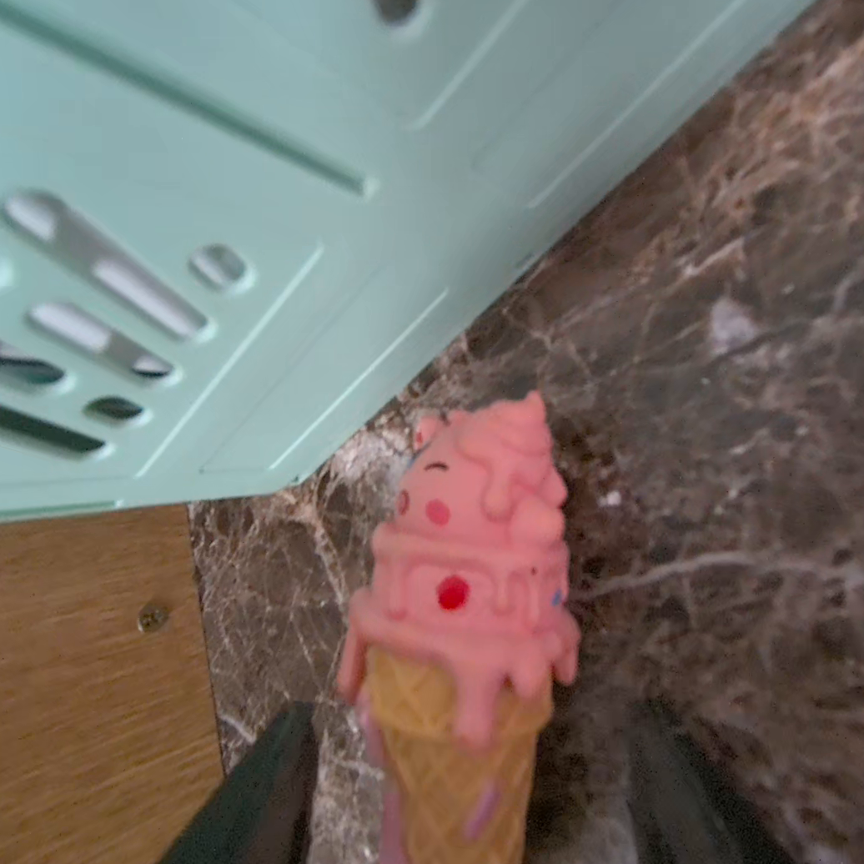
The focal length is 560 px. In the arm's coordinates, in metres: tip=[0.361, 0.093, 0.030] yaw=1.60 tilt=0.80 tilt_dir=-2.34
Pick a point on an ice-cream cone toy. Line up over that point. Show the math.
Ice-cream cone toy: pixel (453, 608)
Spot straight below the gripper: (473, 734)
Error right in the image ≈ 0.007 m (measured in the arm's xy plane; from this camera angle, the point appears left of the landing spot)
Error up in the image ≈ 0.023 m
Image right, in the arm's axes = (cos(yaw), sin(yaw)) = (cos(1.60), sin(1.60)) = (-0.029, 1.000)
Image up, in the arm's axes = (-sin(yaw), cos(yaw)) = (-1.000, -0.029)
Move = error right × image right + error up × image up = 0.007 × (-0.029, 1.000) + 0.023 × (-1.000, -0.029) = (-0.023, 0.006) m
New position = tip + move = (0.361, 0.093) + (-0.023, 0.006) = (0.338, 0.099) m
Length of the move = √((-0.023)² + 0.006²) = 0.024 m
Lined up before the move (within 0.02 m)? 0.024 ≥ 0.02, so no
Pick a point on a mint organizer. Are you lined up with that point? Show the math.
Mint organizer: pixel (62, 217)
Spot straight below the gripper: (473, 734)
Error right in the image ≈ -0.011 m
Error up in the image ≈ 0.066 m
Image right, in the arm's axes = (cos(yaw), sin(yaw)) = (cos(1.60), sin(1.60)) = (-0.029, 1.000)
Image up, in the arm's axes = (-sin(yaw), cos(yaw)) = (-1.000, -0.029)
Move = error right × image right + error up × image up = -0.011 × (-0.029, 1.000) + 0.066 × (-1.000, -0.029) = (-0.066, -0.013) m
New position = tip + move = (0.361, 0.093) + (-0.066, -0.013) = (0.295, 0.080) m
Length of the move = √((-0.066)² + (-0.013)²) = 0.067 m
Lined up (within 0.02 m)? 0.067 ≥ 0.02, so no
